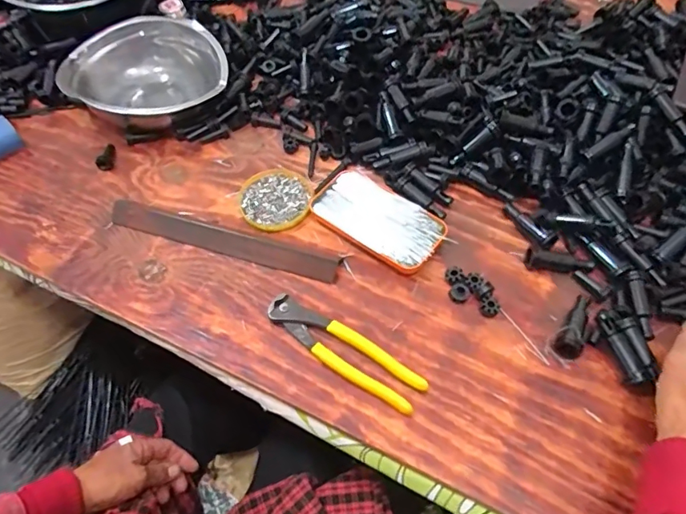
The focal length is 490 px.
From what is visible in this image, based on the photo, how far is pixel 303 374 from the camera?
18.25 inches

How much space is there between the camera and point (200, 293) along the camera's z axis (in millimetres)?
513

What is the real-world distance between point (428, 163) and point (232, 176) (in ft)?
0.79

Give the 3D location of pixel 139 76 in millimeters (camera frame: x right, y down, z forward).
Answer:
(-290, -257, 701)

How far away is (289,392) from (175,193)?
11.36 inches

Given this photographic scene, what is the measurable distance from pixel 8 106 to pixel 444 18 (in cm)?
63.9

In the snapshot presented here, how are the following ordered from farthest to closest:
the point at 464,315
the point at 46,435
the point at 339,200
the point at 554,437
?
the point at 46,435, the point at 339,200, the point at 464,315, the point at 554,437

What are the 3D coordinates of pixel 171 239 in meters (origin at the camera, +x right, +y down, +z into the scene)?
(-0.192, -0.019, 0.552)

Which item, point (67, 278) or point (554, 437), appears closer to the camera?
point (554, 437)

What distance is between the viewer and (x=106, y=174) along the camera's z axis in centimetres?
61.1

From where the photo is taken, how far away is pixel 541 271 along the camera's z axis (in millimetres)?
520

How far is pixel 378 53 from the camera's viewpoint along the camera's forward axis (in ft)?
2.14

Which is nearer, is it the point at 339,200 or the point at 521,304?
the point at 521,304

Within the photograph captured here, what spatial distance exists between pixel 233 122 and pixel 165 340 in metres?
0.30

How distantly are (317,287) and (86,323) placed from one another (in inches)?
32.82

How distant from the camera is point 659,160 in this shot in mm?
574

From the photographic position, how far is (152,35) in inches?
27.07

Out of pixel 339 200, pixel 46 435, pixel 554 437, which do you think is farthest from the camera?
pixel 46 435

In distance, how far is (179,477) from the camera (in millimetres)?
593

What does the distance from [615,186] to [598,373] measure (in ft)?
0.74

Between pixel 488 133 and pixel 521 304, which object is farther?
pixel 488 133

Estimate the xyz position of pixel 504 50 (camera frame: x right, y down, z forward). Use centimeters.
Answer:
(23.3, -29.8, 71.2)

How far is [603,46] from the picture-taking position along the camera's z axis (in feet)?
2.25
